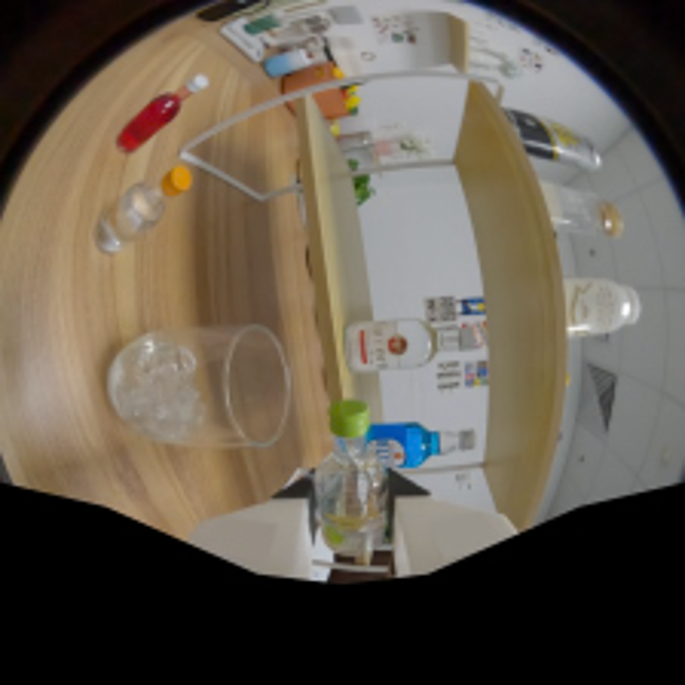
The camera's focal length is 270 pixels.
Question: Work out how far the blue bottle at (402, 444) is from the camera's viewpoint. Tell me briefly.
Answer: Maybe 19.6cm.

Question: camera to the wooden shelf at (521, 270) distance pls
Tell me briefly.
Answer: About 19.1cm from the camera.

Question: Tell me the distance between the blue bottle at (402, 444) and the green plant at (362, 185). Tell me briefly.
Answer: Roughly 136.3cm.

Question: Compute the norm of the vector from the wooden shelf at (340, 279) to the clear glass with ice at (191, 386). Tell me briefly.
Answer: Straight line: 14.3cm.

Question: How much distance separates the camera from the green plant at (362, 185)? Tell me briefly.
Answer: 121.0cm from the camera.

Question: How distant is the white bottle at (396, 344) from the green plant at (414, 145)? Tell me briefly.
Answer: 141.9cm or so.

